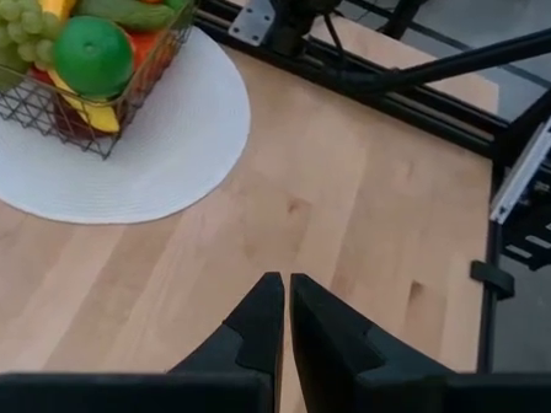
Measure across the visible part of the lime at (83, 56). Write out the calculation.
True size ≈ 6.6 cm
Endpoints: (53, 56), (133, 56)
Size in the image = 133 − 53 = 80 px
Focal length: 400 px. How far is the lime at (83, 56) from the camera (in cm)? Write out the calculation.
Distance = focal length × true size / size in the image = 400 × 6.6 / 80 = 33.0 cm
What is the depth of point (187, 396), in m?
0.035
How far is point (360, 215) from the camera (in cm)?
50.6
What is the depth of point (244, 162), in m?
0.509
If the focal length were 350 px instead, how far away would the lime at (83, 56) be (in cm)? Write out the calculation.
Distance = focal length × true size / size in the image = 350 × 6.6 / 80 = 28.9 cm
